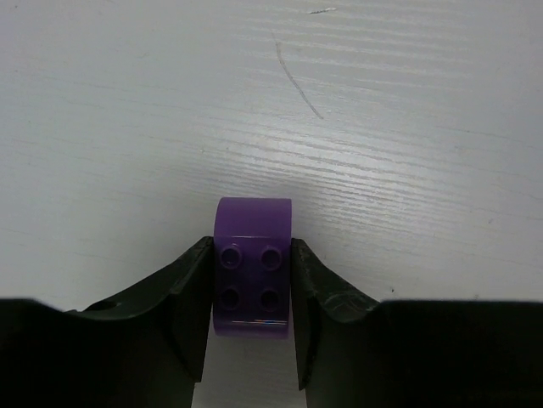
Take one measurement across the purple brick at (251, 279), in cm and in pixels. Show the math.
Physical size ≈ 5.3 cm
Edges: (250, 332), (253, 198)
Size in pixels = sqrt((253 - 250)^2 + (332 - 198)^2) = 134 px
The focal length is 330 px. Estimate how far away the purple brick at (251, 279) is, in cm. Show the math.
Depth = focal length * physical size / size in pixels = 330 * 5.3 / 134 = 13.1 cm
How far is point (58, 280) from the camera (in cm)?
16.0
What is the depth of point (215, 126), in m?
0.153
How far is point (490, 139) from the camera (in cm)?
14.5
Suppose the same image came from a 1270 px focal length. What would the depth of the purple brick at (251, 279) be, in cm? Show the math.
Depth = focal length * physical size / size in pixels = 1270 * 5.3 / 134 = 50.2 cm
